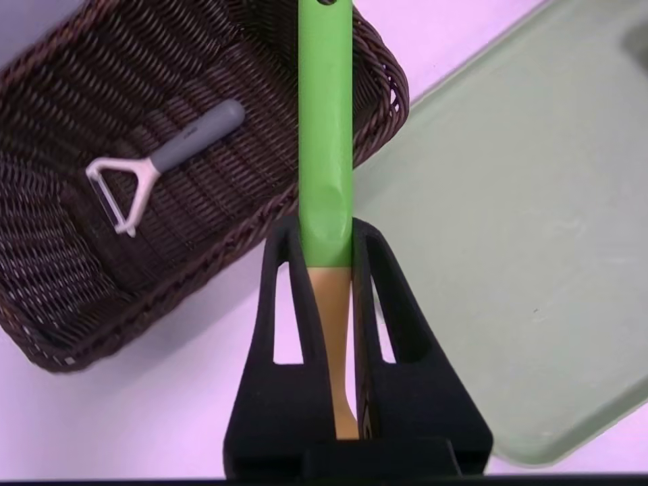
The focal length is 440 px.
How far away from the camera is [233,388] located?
35.2 cm

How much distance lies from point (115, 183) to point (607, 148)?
39.7cm

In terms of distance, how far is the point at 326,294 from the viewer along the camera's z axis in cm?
12.0

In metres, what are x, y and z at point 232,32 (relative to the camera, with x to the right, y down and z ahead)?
(-0.077, -0.177, 0.361)

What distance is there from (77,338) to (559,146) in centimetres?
38.0

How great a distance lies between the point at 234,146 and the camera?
1.187ft

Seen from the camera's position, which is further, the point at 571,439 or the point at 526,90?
the point at 526,90

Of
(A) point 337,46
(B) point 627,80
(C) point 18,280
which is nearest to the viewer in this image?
(A) point 337,46

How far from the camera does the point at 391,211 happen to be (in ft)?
1.162

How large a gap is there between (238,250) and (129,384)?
0.631 feet

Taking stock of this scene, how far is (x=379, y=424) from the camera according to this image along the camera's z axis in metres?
0.071

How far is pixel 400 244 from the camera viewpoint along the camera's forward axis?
350 mm

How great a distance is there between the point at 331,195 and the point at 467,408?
0.064m

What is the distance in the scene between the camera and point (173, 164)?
13.92 inches

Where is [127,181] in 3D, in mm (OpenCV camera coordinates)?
(-171, -53, 367)

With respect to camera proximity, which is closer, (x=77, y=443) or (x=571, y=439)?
(x=571, y=439)

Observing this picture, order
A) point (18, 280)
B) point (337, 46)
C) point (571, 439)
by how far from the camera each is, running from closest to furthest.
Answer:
point (337, 46) < point (18, 280) < point (571, 439)

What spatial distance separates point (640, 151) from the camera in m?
0.340

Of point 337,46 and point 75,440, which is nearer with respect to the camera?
point 337,46

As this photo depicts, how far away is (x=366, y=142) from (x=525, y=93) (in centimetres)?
17.0

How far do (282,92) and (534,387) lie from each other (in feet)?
0.987

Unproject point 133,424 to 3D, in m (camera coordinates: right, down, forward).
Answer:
(-0.162, 0.155, 0.357)

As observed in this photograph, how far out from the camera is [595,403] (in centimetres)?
32.2
